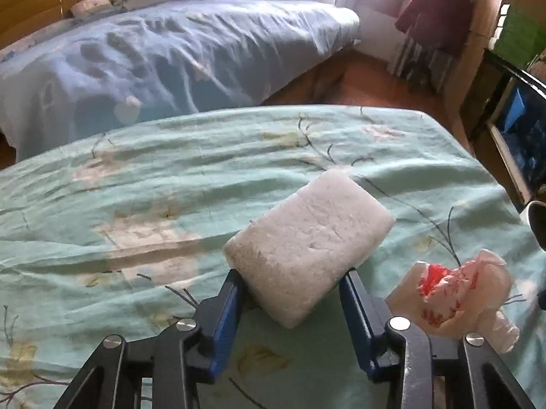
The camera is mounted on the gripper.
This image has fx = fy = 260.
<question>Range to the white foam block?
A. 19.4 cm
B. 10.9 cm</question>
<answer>B. 10.9 cm</answer>
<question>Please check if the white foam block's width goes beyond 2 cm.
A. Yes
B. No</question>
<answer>A. Yes</answer>
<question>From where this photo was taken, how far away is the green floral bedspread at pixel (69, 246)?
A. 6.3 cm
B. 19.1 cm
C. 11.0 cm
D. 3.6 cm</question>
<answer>C. 11.0 cm</answer>
